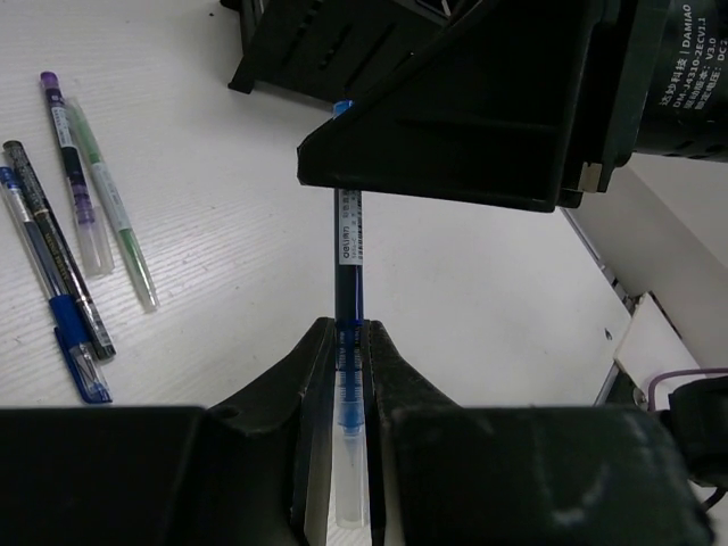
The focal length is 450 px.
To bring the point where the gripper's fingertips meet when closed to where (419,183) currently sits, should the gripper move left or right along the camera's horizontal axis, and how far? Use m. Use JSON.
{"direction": "right", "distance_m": 0.022}

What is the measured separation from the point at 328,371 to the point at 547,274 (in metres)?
0.51

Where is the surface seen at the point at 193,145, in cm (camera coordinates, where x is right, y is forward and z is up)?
(-13.2, 33.7, 10.2)

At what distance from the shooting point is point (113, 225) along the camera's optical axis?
0.28 metres

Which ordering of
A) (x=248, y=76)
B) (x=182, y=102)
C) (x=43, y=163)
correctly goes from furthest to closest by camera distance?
(x=248, y=76) → (x=182, y=102) → (x=43, y=163)

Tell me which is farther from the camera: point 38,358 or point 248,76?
point 248,76

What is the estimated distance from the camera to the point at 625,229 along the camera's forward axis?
671 millimetres

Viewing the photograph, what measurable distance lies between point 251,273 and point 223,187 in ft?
0.24

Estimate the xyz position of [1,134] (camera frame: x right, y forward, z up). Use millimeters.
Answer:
(-219, 265, 87)

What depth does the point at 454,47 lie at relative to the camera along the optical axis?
132 mm

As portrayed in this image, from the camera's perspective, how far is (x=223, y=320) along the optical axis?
0.30 m

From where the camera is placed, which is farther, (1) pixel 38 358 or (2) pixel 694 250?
(2) pixel 694 250

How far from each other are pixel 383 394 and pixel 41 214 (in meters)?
0.26

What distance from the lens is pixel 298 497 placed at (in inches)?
2.43

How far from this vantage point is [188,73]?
0.36 meters

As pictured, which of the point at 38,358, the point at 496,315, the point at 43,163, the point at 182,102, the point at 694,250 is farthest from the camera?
the point at 694,250

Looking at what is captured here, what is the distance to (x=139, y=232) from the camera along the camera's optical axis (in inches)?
11.39

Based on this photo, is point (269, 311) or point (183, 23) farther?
point (183, 23)

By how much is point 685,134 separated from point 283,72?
309 millimetres

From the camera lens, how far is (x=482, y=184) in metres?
0.14

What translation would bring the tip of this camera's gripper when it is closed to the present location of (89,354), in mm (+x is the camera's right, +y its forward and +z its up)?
(-148, 95, -25)

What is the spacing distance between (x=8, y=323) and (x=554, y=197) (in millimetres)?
269

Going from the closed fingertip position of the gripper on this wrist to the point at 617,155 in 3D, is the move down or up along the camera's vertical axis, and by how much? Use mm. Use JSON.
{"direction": "up", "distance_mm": 54}

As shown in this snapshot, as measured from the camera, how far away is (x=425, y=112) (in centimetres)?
13.6

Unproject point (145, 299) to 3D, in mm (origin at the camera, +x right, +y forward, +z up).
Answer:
(-138, 275, -13)

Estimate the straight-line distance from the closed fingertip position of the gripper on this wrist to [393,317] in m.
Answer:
0.24

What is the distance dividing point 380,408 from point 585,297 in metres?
0.59
